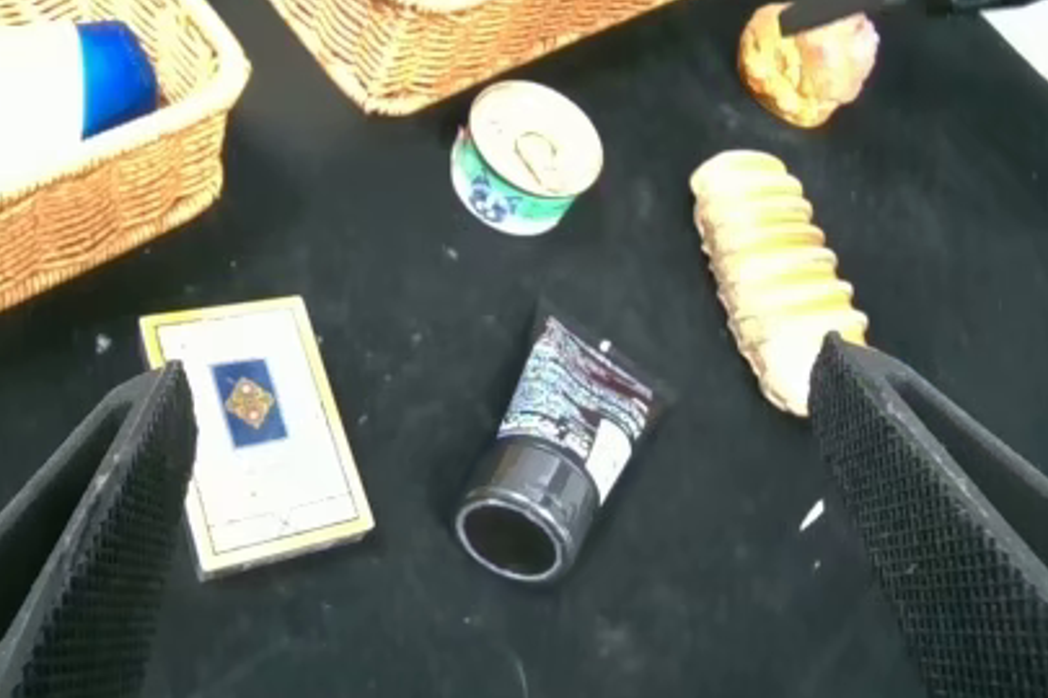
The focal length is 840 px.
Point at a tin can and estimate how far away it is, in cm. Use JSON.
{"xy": [529, 153], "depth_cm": 37.2}
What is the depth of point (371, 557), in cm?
30.9
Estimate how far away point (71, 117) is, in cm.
30.9
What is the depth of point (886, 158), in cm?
51.8
